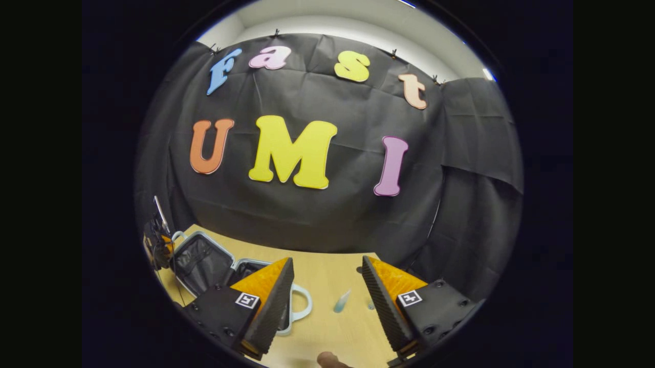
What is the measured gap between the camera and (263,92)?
651mm

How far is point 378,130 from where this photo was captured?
2.474 ft

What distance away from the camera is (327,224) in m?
0.834

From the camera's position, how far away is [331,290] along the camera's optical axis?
1.926 feet

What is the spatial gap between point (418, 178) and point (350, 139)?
0.474 m

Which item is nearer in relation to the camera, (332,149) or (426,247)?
(332,149)

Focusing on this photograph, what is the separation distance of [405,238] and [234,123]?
1235mm

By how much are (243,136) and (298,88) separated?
0.390 m

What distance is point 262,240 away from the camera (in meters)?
0.839

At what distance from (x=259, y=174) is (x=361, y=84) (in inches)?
29.87

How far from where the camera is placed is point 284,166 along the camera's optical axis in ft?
2.447

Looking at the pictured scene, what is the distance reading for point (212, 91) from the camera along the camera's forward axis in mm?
618

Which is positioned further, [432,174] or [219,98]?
[432,174]

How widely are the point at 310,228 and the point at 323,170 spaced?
32.7cm

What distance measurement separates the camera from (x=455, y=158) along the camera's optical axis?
2.627 ft

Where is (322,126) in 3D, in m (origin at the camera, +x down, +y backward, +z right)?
(-0.390, -0.722, -0.011)

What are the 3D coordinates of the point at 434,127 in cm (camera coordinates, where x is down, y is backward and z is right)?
(-52.7, -81.9, 70.8)

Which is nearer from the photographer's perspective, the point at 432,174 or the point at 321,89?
the point at 321,89

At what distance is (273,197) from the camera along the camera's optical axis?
77.5 centimetres

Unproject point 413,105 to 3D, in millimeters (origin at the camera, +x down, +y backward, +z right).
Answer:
(-633, -742, 522)

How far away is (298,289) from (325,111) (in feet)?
2.901
